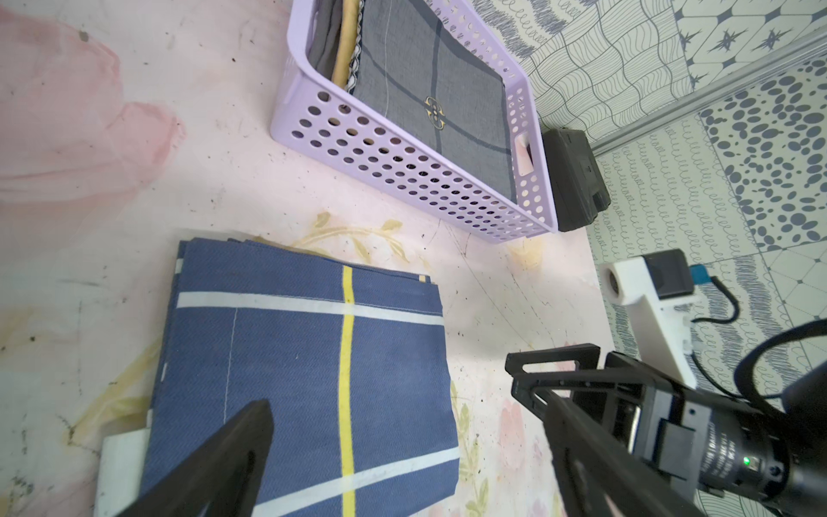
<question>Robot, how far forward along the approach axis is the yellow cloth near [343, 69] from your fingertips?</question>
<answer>roughly 22.6 centimeters</answer>
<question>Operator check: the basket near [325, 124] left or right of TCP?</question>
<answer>left</answer>
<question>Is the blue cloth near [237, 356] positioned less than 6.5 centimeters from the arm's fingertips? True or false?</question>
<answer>false</answer>
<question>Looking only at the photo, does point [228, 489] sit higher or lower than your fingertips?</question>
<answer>lower</answer>
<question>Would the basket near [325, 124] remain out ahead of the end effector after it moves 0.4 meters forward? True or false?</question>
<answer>false</answer>
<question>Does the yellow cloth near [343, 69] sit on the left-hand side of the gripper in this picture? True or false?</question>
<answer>true</answer>
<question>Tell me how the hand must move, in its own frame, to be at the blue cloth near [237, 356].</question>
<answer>left 10.2 centimeters, down 4.1 centimeters and forward 6.5 centimeters</answer>
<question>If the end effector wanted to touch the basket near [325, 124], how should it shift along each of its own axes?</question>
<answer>left 6.0 centimeters, up 7.1 centimeters and forward 16.3 centimeters</answer>
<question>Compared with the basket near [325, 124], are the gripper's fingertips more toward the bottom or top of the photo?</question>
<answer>bottom</answer>
